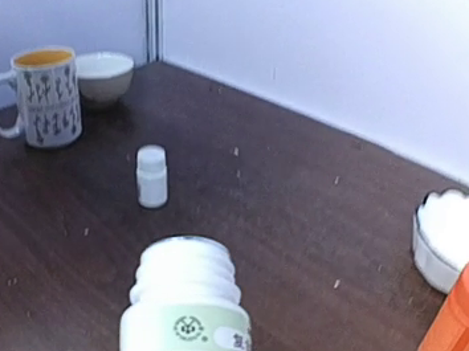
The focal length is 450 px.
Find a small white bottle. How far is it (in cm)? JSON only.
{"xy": [153, 194], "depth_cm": 48.1}
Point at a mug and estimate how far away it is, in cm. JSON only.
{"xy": [44, 78], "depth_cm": 54.2}
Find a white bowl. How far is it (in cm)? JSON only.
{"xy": [106, 72], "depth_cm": 72.6}
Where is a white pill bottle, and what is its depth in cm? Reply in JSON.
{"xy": [186, 333], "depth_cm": 8.2}
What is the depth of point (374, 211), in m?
0.48
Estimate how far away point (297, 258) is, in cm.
41.8
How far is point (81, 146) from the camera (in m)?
0.61
